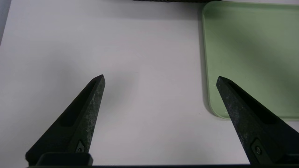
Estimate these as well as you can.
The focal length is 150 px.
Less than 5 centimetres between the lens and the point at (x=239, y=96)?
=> Nope.
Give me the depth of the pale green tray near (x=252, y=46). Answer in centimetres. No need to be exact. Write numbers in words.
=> Thirty-four centimetres.
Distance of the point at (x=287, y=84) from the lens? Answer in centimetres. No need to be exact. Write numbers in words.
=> Thirty-two centimetres.
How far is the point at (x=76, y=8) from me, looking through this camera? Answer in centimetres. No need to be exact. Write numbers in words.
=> Thirty-four centimetres.
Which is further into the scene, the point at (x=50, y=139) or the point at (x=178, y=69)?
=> The point at (x=178, y=69).
